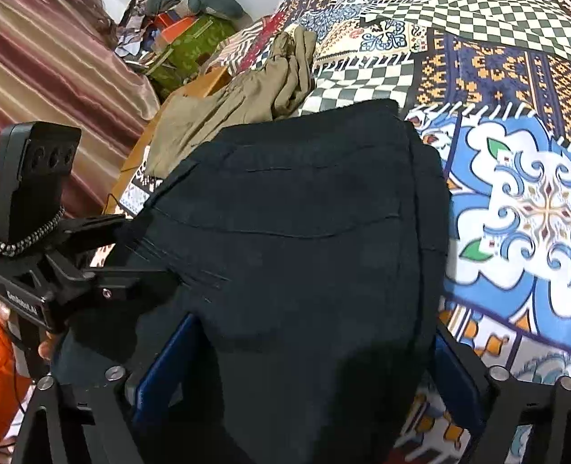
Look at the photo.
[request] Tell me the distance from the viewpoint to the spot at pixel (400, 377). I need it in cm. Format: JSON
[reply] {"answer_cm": 8.1}
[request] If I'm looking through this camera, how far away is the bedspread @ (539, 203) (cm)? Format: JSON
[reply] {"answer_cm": 10.3}
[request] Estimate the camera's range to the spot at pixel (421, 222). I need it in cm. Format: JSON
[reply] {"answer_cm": 10.7}
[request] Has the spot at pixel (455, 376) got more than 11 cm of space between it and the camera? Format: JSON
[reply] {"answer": false}
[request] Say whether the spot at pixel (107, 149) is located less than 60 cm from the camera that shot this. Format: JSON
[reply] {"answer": false}
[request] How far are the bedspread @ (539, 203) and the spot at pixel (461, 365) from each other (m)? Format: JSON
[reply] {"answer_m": 0.106}
